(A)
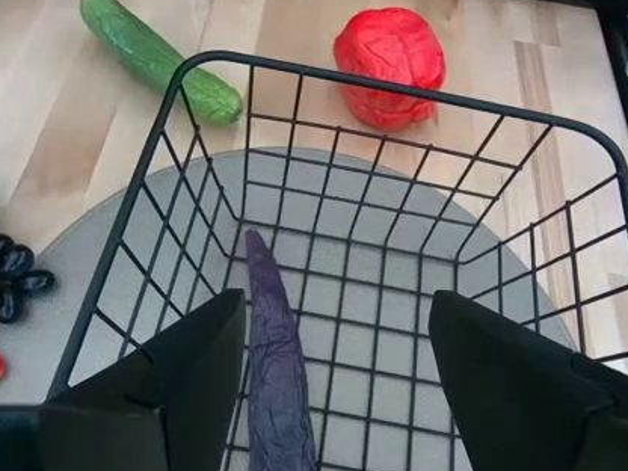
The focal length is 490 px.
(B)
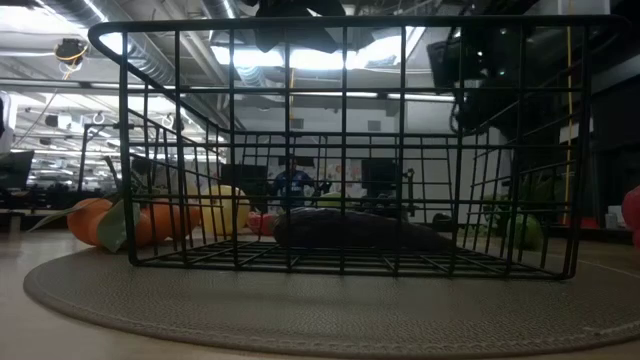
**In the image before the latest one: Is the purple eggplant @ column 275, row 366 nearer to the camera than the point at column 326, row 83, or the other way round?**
the purple eggplant @ column 275, row 366

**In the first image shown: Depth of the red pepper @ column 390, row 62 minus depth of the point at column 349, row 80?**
around 11.2 centimeters

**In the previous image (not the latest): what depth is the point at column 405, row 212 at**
around 33.1 centimeters

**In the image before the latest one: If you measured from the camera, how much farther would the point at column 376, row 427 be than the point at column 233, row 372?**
around 19.6 centimeters

